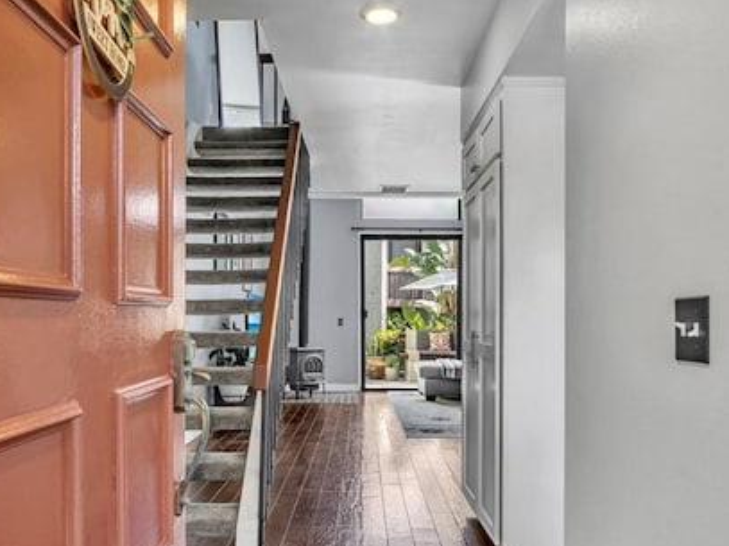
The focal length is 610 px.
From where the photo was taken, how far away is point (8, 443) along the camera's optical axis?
542 millimetres

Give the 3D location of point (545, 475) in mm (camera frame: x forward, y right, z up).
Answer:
(2711, 806, -904)

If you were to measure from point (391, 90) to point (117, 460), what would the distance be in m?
3.68

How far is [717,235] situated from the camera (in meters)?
1.05

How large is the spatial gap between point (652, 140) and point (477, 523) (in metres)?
2.64

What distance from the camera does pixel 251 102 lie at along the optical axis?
7.78 m

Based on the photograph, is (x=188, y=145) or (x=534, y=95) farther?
(x=188, y=145)

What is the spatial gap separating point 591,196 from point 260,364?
158cm

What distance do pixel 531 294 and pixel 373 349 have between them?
764 cm

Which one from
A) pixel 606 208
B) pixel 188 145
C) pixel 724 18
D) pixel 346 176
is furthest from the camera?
pixel 346 176

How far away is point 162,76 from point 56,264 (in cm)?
47

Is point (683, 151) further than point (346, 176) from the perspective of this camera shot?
No

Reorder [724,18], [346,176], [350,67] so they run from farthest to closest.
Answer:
[346,176]
[350,67]
[724,18]

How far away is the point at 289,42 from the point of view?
3360 millimetres

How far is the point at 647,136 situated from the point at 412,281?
30.5 ft

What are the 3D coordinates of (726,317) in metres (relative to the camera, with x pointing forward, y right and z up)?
(1.02, 0.59, -0.07)

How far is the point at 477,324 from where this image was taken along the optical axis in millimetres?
3310

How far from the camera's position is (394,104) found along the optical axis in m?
4.43

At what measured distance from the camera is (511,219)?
9.06 feet

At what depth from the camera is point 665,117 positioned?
1247mm

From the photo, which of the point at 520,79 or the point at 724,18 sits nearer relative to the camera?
the point at 724,18

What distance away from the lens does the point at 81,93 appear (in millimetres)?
713

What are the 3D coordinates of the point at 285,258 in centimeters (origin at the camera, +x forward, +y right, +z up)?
(335, -43, 7)
